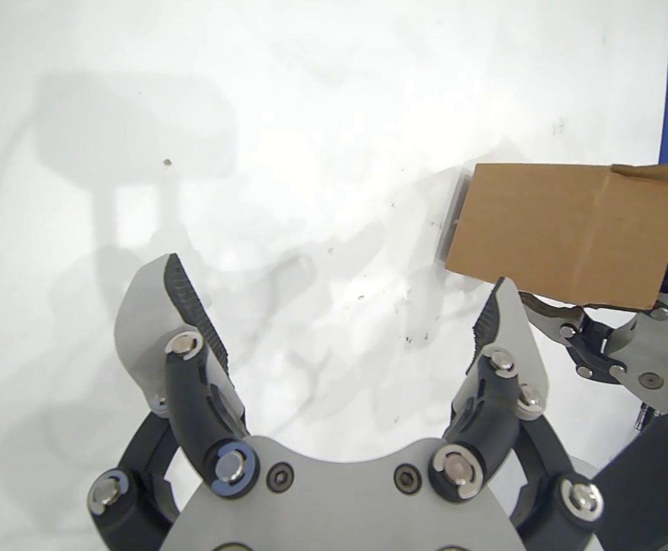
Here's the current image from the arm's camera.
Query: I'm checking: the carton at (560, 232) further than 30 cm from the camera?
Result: no
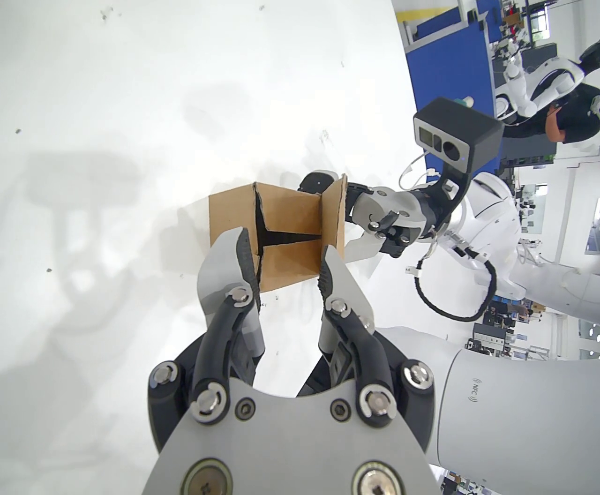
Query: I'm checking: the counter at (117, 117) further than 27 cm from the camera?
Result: no
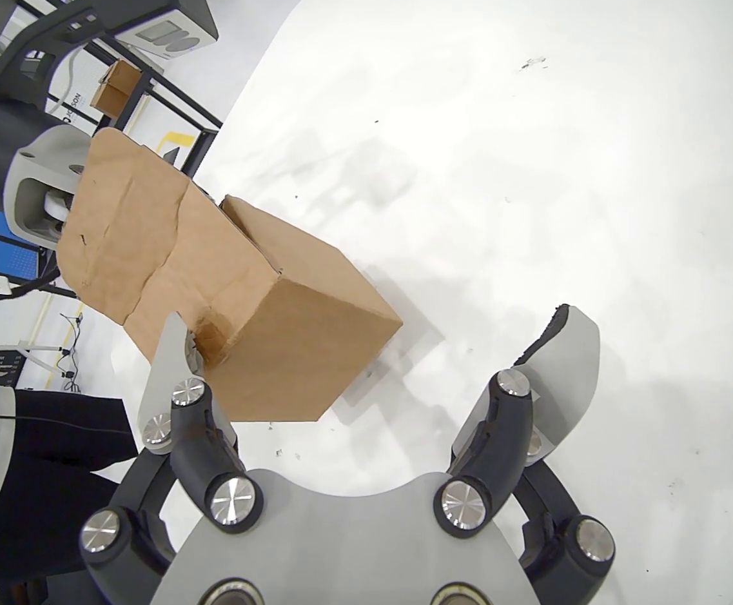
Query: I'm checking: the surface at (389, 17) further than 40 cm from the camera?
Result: no
